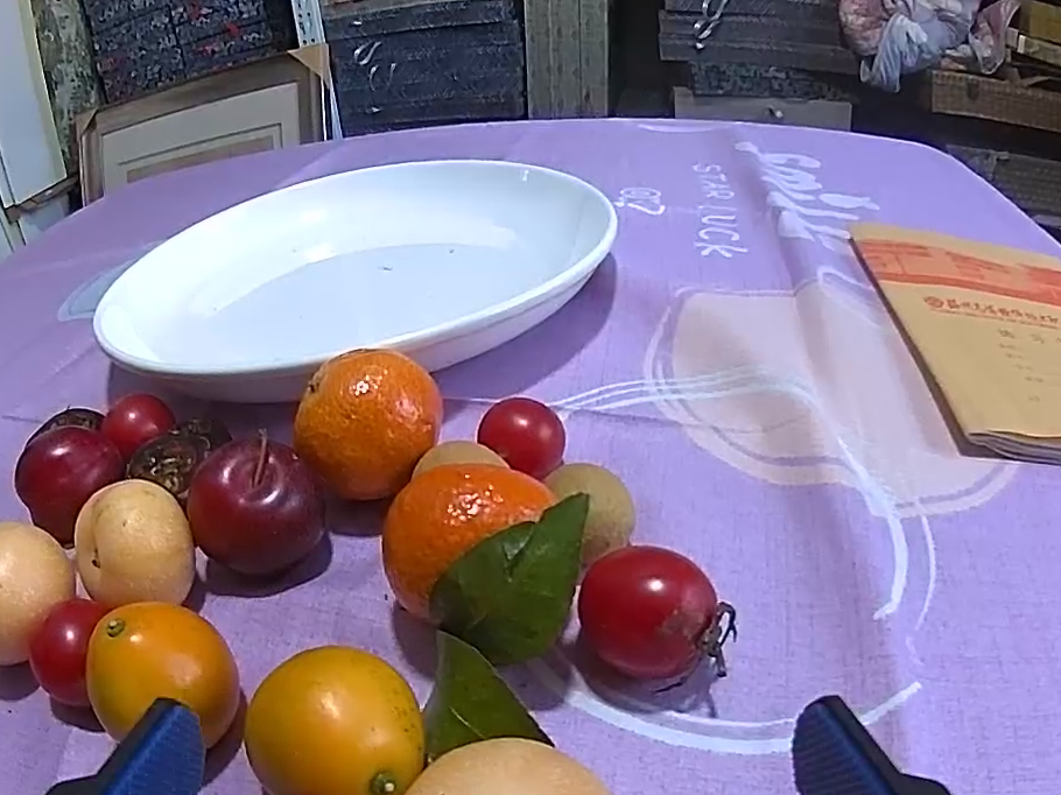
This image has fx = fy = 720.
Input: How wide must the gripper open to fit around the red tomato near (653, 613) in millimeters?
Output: Approximately 36 mm.
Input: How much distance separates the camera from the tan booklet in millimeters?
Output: Approximately 247 mm.
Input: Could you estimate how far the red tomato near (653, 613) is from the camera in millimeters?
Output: Approximately 153 mm.
